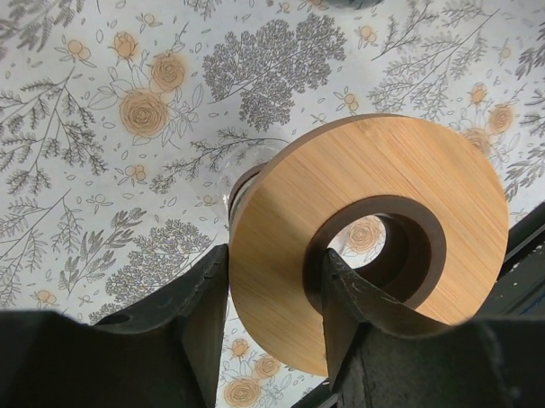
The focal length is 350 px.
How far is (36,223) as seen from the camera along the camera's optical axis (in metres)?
0.309

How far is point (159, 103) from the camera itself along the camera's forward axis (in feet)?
1.003

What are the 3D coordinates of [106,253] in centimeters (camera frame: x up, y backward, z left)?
(-4.6, -32.4, 15.3)

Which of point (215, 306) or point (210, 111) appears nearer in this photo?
point (215, 306)

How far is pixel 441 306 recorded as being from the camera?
0.504 feet

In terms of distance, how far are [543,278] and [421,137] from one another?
40.7 centimetres

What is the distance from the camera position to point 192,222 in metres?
0.331

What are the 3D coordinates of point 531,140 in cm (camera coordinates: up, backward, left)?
(6.9, -37.1, -27.9)

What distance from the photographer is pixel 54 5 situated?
0.916 feet

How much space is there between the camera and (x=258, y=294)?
0.139 meters

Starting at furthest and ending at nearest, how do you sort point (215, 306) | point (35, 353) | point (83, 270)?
1. point (83, 270)
2. point (215, 306)
3. point (35, 353)

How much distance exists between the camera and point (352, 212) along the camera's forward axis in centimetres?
13.3

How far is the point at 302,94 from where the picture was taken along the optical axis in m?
0.324

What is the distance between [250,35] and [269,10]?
0.027 m

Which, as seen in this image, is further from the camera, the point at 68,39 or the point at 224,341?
the point at 224,341

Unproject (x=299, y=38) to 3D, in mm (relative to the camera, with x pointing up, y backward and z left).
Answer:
(148, -313, -24)

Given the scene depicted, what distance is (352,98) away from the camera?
33.1 cm

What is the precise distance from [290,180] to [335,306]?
0.048 meters

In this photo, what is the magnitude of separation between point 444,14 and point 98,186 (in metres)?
0.358

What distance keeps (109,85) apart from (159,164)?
0.076 meters

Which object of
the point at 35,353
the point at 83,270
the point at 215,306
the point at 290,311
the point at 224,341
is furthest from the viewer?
the point at 224,341

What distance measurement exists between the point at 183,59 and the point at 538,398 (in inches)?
12.69

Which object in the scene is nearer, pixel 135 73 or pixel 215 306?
pixel 215 306
